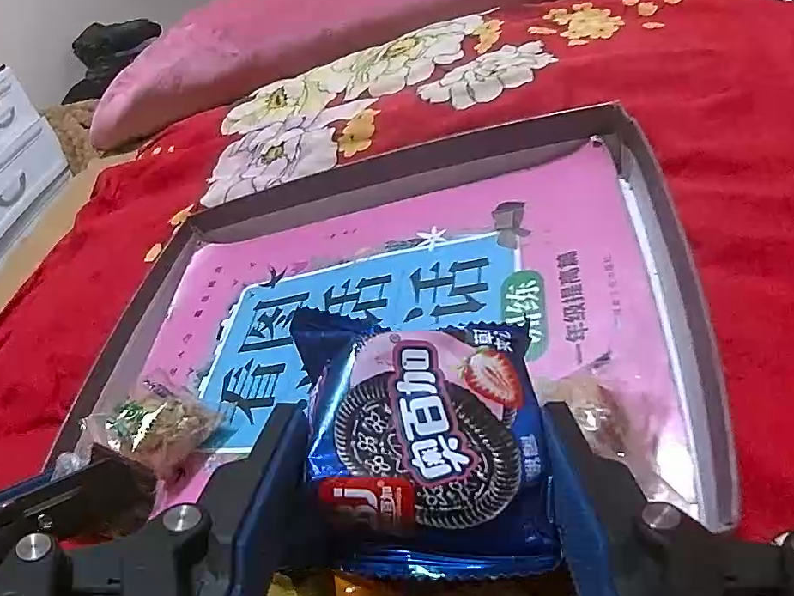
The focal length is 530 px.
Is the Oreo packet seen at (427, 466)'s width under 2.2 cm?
No.
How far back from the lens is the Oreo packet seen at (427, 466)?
Approximately 10.3 cm.
